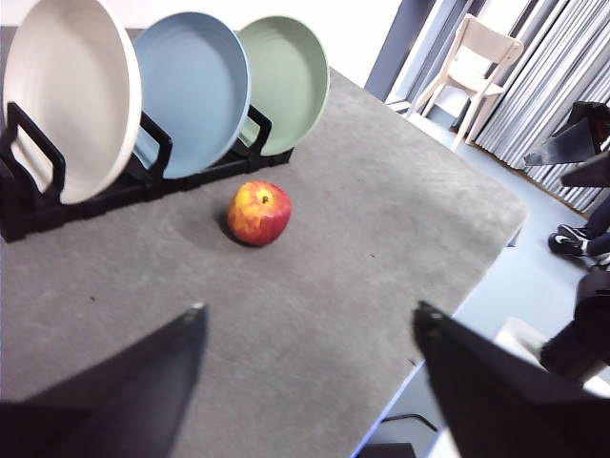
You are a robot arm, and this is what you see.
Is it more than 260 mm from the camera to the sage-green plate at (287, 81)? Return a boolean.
True

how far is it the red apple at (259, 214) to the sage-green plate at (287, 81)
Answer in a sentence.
That's roughly 256 mm.

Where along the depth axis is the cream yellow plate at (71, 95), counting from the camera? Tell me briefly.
About 459 mm from the camera.

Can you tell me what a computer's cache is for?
A cache keeps frequently used data close at hand so it can be fetched faster.

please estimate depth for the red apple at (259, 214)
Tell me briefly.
Looks like 479 mm.

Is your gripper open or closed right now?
Open

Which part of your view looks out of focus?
The dark gripper fingers at the bottom

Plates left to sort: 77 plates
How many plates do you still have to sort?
I still have 77 plates to sort.

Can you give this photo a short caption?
Apple beside a rack of plates

